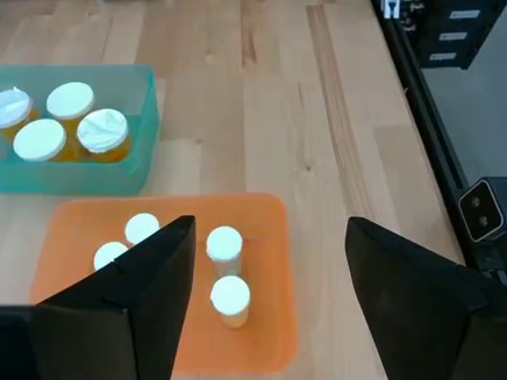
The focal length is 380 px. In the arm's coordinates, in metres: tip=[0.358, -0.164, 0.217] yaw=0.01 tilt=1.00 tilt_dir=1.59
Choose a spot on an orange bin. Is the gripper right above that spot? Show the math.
Orange bin: at (251, 349)
Going straight down, the gripper lands at: (253, 376)
Offset right in the image ≈ -0.001 m
Offset up in the image ≈ 0.020 m
Image right, in the arm's axes = (cos(yaw), sin(yaw)) = (cos(0.01), sin(0.01)) = (1.000, 0.010)
Image up, in the arm's axes = (-sin(yaw), cos(yaw)) = (-0.010, 1.000)
Move = offset right × image right + offset up × image up = -0.001 × (1.000, 0.010) + 0.020 × (-0.010, 1.000) = (-0.001, 0.020) m
Goal = tip + move = (0.358, -0.164) + (-0.001, 0.020) = (0.357, -0.144) m
Length of the move = √((-0.001)² + 0.020²) = 0.02002 m
Lined up (within 0.02 m)? 0.02002 ≥ 0.02, so no
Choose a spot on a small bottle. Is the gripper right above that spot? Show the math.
Small bottle: at (105, 140)
Going straight down, the gripper lands at: (253, 376)
Offset right in the image ≈ -0.129 m
Offset up in the image ≈ 0.175 m
Image right, in the arm's axes = (cos(yaw), sin(yaw)) = (cos(0.01), sin(0.01)) = (1.000, 0.010)
Image up, in the arm's axes = (-sin(yaw), cos(yaw)) = (-0.010, 1.000)
Move = offset right × image right + offset up × image up = -0.129 × (1.000, 0.010) + 0.175 × (-0.010, 1.000) = (-0.131, 0.174) m
Goal = tip + move = (0.358, -0.164) + (-0.131, 0.174) = (0.227, 0.010) m
Length of the move = √((-0.131)² + 0.174²) = 0.218 m
Lined up (within 0.02 m)? 0.218 ≥ 0.02, so no
